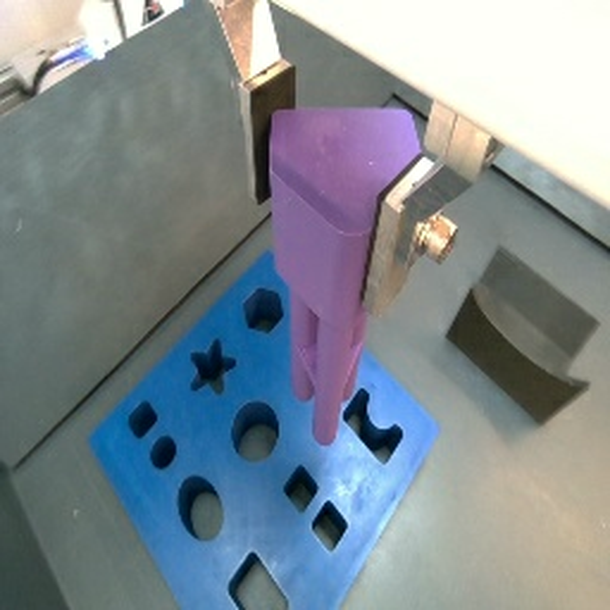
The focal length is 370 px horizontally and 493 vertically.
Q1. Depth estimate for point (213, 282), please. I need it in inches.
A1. Roughly 18.3 inches.

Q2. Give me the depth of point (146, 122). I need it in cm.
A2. Roughly 40.0 centimeters.

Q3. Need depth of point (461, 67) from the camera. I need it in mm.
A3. Roughly 72 millimeters.

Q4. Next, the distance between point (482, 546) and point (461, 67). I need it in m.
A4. Roughly 0.369 meters.

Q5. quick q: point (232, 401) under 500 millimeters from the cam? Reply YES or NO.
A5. YES.

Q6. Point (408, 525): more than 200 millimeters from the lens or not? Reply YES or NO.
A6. YES.

